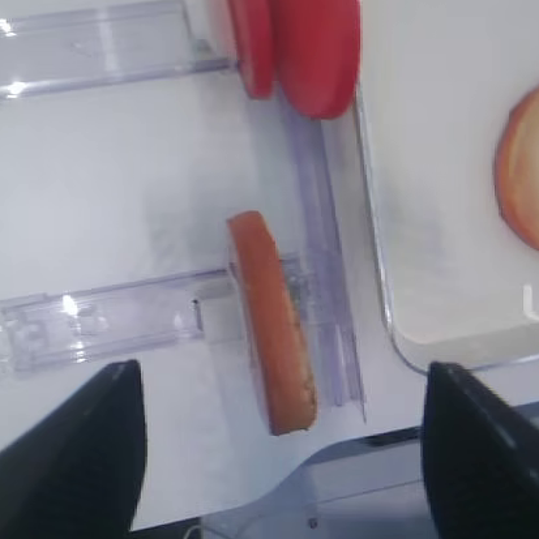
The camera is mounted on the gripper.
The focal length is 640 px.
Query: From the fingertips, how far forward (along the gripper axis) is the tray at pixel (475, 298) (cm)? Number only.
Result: 21.2
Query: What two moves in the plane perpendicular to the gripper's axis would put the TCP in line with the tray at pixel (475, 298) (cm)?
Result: right 10.8, down 8.8
